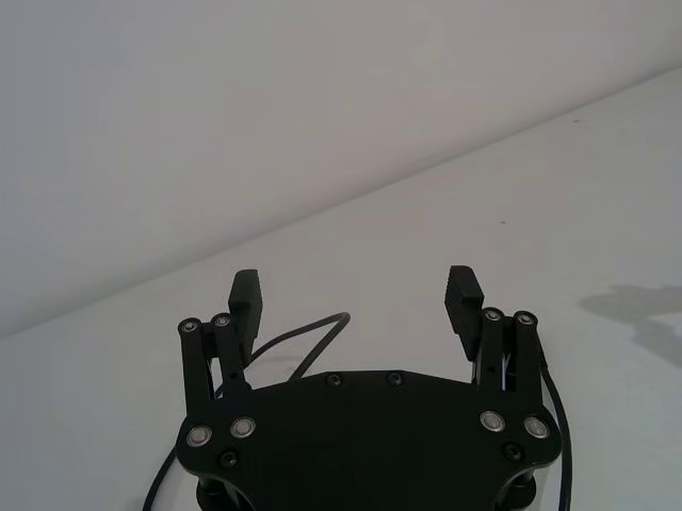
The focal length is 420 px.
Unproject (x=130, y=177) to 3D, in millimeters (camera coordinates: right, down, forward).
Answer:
(-234, -90, 466)

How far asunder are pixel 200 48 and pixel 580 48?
53.9 cm

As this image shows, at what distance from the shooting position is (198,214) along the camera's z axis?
52.0 cm

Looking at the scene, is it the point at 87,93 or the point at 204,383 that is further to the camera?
the point at 87,93

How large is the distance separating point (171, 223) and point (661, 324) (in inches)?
19.64

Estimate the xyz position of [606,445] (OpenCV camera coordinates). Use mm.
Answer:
(155, 109, 240)

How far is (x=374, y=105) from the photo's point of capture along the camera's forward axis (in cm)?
53.1

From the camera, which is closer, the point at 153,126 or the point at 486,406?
the point at 486,406

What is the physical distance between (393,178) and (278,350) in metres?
0.330

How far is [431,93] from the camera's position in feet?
1.817

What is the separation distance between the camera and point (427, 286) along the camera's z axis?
394 mm

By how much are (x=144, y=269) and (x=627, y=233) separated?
54.8cm

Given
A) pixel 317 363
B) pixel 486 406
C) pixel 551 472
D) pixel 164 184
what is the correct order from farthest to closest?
pixel 164 184, pixel 317 363, pixel 551 472, pixel 486 406

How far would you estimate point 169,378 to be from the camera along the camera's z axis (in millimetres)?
387

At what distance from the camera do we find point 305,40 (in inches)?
18.07

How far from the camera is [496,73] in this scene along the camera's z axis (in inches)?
22.83

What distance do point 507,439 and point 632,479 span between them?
0.612 ft

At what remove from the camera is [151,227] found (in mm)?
507

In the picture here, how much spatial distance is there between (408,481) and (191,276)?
18.89 inches

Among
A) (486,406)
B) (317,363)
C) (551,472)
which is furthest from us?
(317,363)

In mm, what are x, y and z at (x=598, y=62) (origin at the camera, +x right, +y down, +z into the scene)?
(396, -300, 636)

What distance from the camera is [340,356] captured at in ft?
1.138

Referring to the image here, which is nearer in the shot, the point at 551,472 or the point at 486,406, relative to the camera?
the point at 486,406
